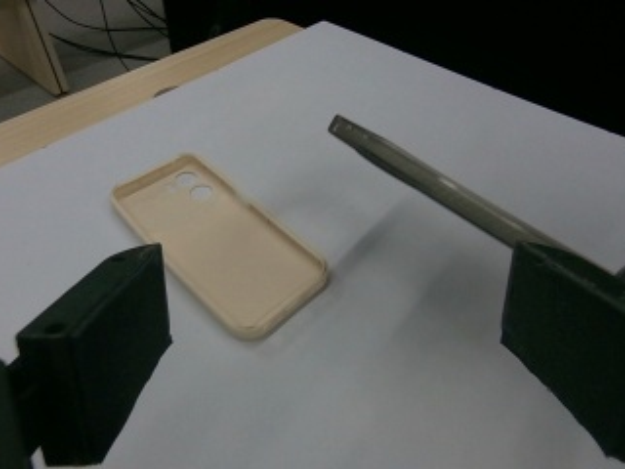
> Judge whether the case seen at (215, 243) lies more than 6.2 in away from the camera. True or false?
True
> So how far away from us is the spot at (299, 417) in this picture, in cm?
Around 23.2 cm
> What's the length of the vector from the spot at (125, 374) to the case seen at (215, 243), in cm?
Around 23.2 cm
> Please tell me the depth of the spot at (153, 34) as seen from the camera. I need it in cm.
Around 188.7 cm
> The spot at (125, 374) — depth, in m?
Around 0.077 m
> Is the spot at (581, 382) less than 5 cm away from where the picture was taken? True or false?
False
